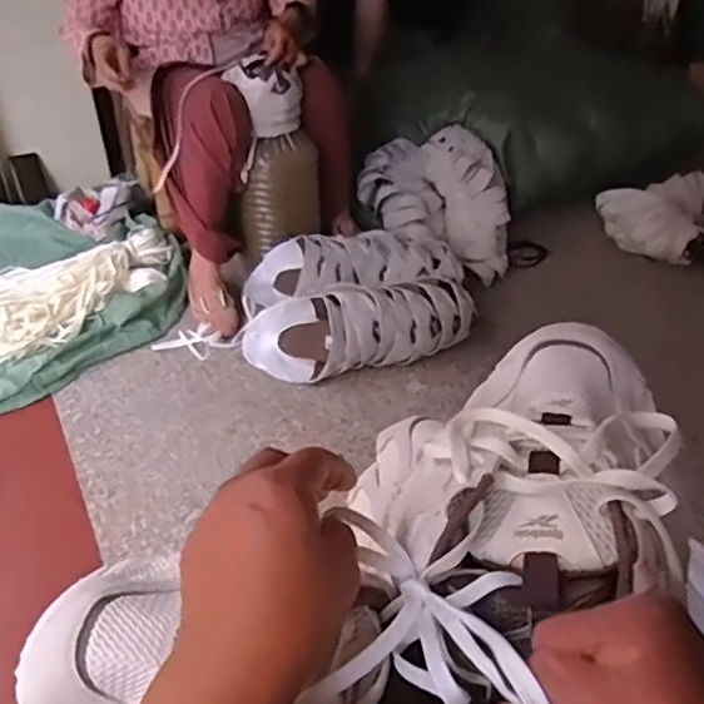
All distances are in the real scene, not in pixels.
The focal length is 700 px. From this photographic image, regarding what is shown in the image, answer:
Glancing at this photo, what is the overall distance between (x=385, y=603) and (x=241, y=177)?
125.7cm

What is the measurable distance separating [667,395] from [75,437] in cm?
117.1

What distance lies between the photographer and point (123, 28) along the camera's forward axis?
1544 millimetres

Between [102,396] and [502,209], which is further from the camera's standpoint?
[502,209]

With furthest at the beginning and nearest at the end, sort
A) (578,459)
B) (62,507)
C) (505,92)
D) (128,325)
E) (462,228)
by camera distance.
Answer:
(505,92)
(462,228)
(128,325)
(62,507)
(578,459)

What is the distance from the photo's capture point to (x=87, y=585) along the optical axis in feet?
1.329

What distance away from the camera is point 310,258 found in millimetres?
1451

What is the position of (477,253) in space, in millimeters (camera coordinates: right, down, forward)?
(293, -229, 1634)

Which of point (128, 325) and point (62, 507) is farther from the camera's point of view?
point (128, 325)

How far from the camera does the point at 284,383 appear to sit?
134.0cm

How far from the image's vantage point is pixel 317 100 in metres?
1.519

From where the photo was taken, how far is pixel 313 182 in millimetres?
1595

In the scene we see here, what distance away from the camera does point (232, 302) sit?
148.4 centimetres

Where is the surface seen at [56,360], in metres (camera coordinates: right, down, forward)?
(-0.575, 0.016, 1.371)

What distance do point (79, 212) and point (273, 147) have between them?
0.597 meters

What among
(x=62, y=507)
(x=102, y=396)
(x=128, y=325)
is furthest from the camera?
(x=128, y=325)

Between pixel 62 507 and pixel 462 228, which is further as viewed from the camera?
pixel 462 228

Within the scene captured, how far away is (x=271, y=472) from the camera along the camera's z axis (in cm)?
30.8

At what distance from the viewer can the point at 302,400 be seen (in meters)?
1.318

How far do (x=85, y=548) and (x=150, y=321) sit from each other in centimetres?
54.7

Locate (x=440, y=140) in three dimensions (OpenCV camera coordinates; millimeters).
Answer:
(216, -517, 1723)

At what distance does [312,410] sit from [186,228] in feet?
1.641

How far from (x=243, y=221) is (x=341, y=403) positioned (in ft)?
1.662
